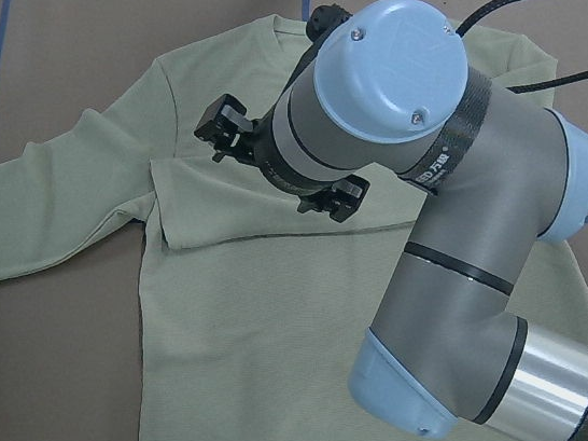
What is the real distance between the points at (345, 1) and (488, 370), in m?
0.727
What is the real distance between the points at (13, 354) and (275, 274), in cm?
30.4
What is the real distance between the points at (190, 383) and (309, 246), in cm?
21.0
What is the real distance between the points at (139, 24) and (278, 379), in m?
0.520
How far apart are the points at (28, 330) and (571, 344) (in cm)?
61.5
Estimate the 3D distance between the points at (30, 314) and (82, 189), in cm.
16.4
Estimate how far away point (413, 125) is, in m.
0.413
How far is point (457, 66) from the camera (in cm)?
41.4
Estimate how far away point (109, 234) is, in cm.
88.4
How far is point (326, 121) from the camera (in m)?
0.446
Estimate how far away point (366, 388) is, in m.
0.473
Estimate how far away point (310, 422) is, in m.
0.812
